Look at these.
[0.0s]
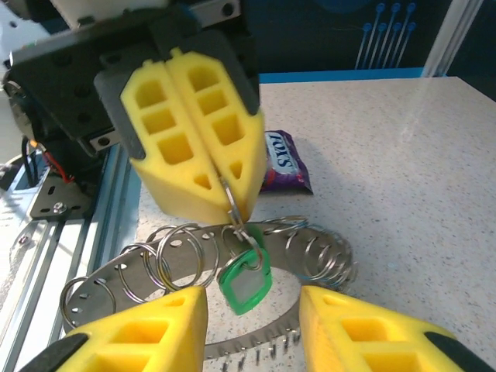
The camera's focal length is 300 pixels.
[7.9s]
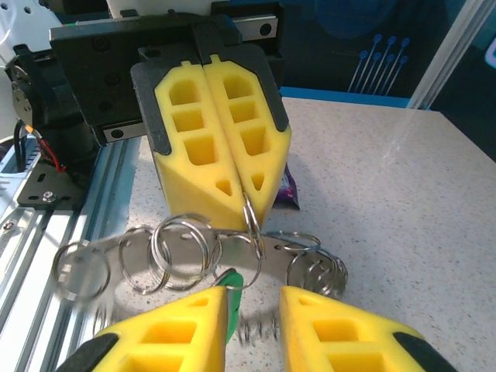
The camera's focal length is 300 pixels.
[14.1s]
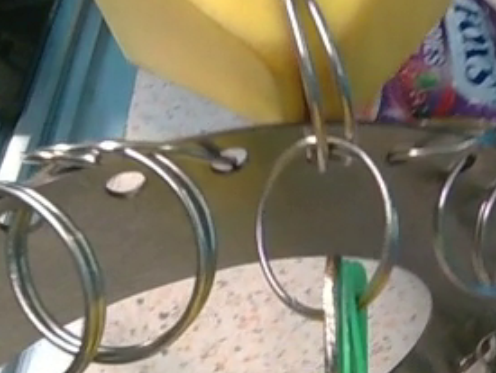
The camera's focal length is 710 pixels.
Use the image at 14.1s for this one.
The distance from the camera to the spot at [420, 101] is 385 mm.
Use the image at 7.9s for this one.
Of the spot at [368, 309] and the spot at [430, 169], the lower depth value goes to the spot at [368, 309].
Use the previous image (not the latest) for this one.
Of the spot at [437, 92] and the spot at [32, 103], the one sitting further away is the spot at [437, 92].
